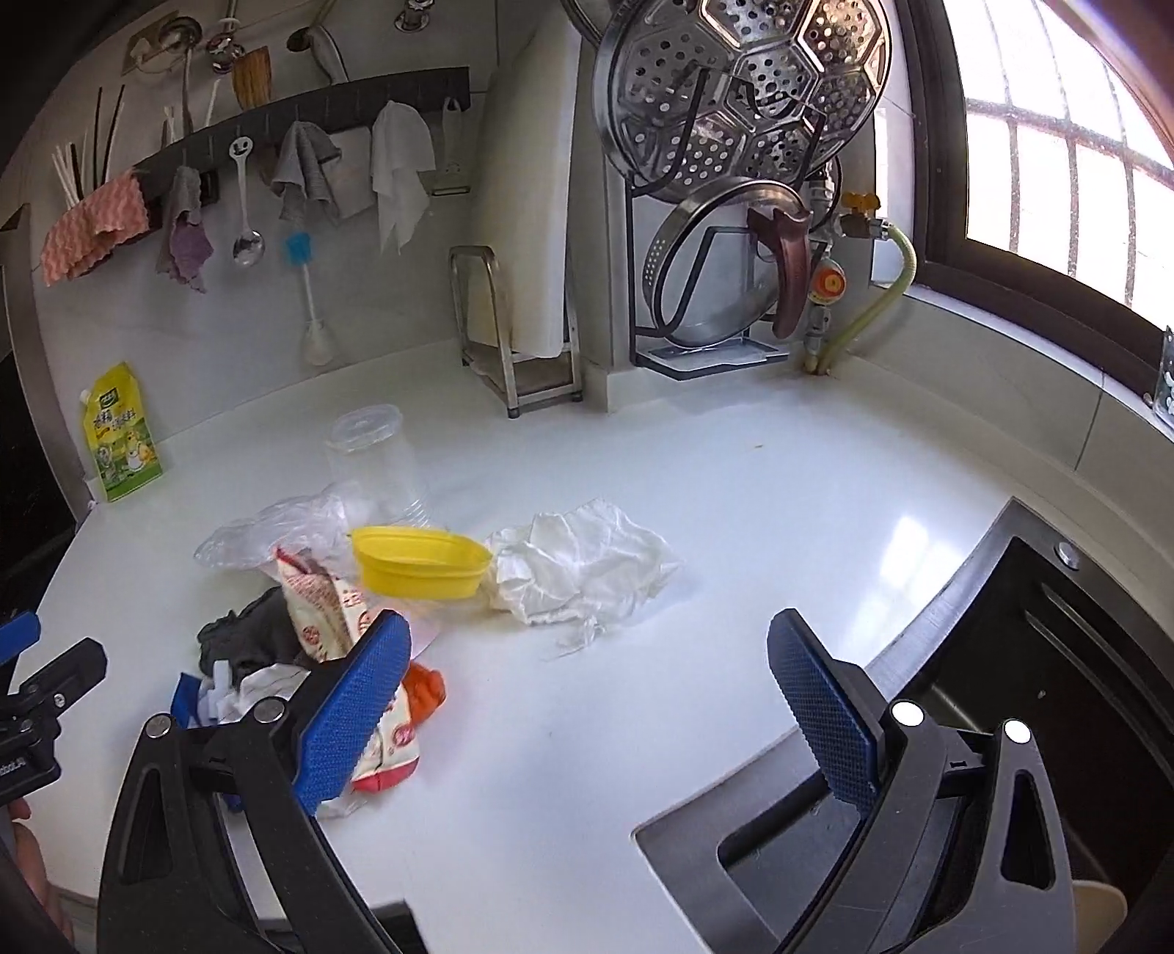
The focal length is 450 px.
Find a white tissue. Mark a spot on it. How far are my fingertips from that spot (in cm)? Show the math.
Where the fingertips would meet: at (593, 625), depth ≈ 12.9 cm
White tissue: at (585, 564), depth ≈ 23.3 cm
Ahead = object depth - fingertip depth = 23.3 - 12.9 = 10.4 cm
Right of the fingertips ≈ -0.3 cm
Down from the fingertips ≈ -0.4 cm
Straight-line distance = √(ahead² + right² + down²) = √(10.4² + (-0.3)² + (-0.4)²) = 10.4 cm
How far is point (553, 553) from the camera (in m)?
0.233
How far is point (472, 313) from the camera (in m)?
0.519
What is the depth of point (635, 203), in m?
0.341
